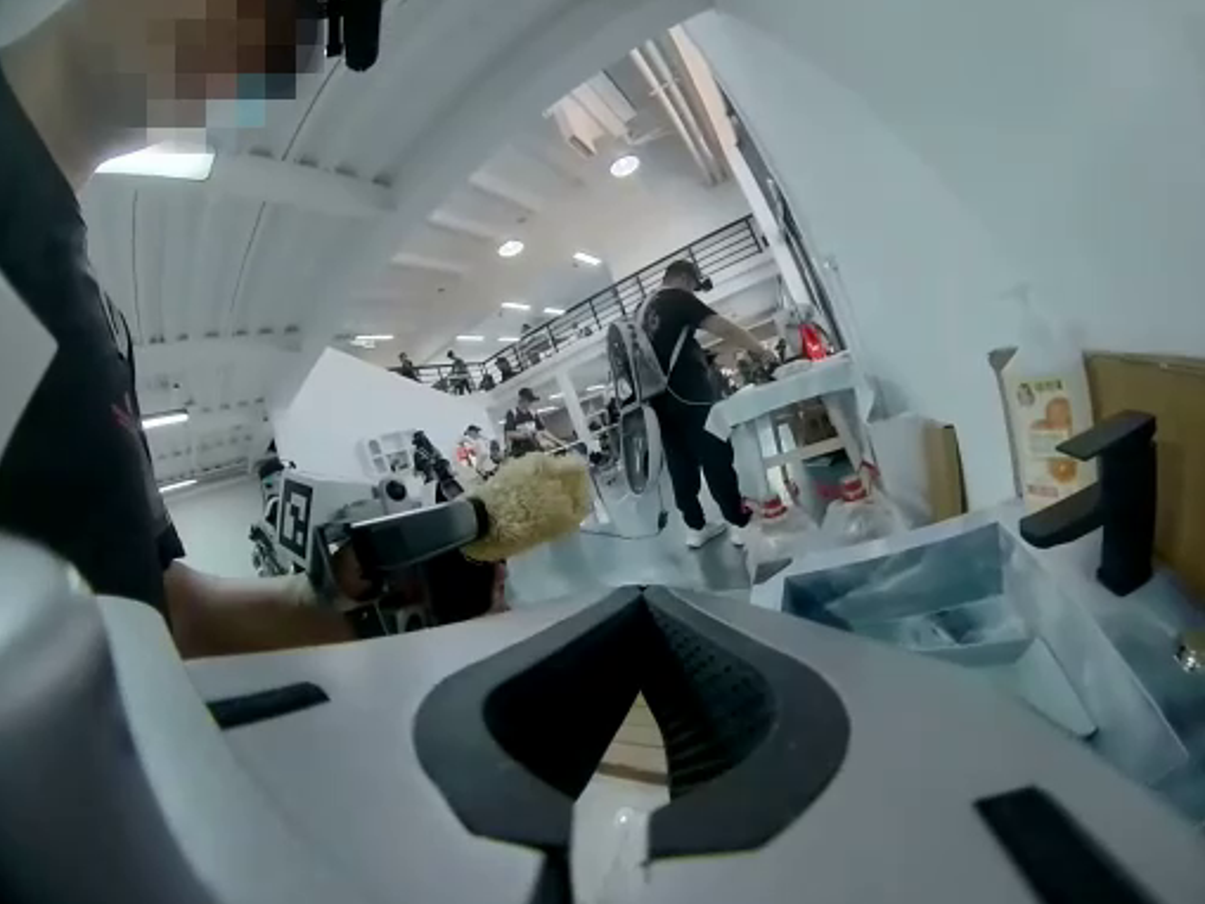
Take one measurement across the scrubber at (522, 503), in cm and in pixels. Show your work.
Physical span ≈ 5.0 cm
Opposite edges: (505, 459), (538, 543)
Span in the image = √((538 - 505)² + (543 - 459)²) = 90 px
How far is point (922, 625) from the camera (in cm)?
42.6
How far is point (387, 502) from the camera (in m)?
0.236
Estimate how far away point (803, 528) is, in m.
1.070
